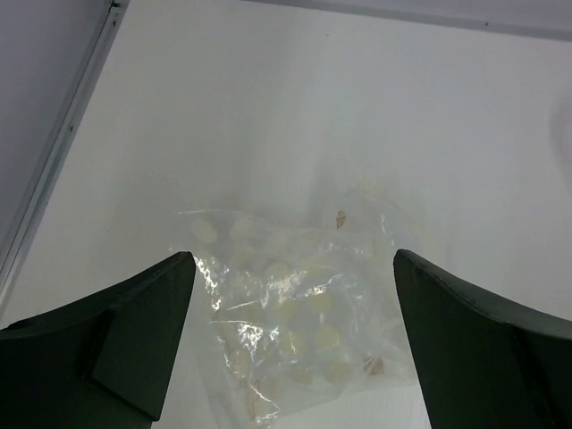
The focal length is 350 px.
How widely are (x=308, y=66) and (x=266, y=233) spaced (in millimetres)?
254

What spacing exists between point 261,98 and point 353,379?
0.379 meters

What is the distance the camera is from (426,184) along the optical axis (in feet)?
1.452

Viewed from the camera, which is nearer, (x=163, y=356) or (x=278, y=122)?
(x=163, y=356)

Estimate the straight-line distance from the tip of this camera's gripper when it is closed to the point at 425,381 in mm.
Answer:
67

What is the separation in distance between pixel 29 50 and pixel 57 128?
0.106m

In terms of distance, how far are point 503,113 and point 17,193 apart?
67.8cm

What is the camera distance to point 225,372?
1.295ft

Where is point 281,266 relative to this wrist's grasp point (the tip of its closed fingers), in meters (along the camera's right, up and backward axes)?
(-0.012, -0.043, -0.274)

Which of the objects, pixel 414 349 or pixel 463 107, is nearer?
pixel 414 349

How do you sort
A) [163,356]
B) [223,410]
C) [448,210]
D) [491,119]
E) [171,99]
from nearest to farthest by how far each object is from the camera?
[163,356] → [223,410] → [448,210] → [491,119] → [171,99]

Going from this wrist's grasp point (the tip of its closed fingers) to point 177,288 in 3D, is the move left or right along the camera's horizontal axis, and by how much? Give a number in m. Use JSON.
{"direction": "left", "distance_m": 0.042}

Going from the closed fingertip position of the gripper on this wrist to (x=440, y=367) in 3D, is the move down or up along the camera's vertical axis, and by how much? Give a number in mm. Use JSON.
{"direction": "down", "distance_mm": 25}

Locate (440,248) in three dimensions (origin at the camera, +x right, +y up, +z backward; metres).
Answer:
(0.180, -0.041, -0.418)

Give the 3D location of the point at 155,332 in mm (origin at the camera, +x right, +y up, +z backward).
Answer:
(-42, -37, -109)

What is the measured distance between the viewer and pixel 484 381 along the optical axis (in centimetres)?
7.7

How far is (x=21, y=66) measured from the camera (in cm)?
47.1

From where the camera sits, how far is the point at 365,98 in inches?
19.02

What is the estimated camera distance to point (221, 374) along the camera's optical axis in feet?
1.294

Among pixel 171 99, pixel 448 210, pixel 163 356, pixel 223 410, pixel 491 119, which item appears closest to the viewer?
pixel 163 356

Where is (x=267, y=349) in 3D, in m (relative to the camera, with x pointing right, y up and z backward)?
(-0.026, -0.153, -0.399)

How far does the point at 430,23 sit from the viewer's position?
515mm

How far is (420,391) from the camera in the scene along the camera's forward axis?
37.7 centimetres

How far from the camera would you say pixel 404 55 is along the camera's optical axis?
500 millimetres

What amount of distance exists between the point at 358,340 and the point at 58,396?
14.40 inches

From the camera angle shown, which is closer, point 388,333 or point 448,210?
point 388,333

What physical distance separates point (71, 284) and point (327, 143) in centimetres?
37.4
